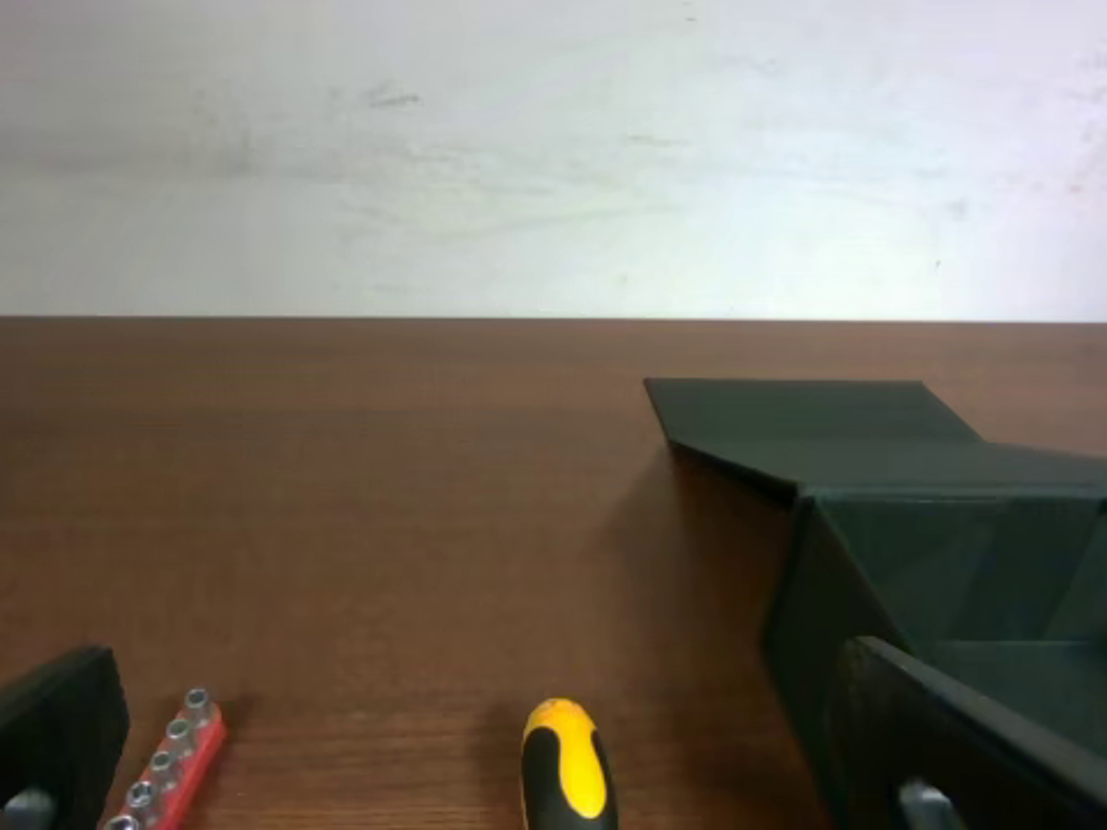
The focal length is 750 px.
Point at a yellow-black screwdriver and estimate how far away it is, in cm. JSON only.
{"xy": [568, 796], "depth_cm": 23.3}
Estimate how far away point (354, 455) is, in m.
0.45
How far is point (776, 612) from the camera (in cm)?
31.3
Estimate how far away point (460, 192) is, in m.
0.58
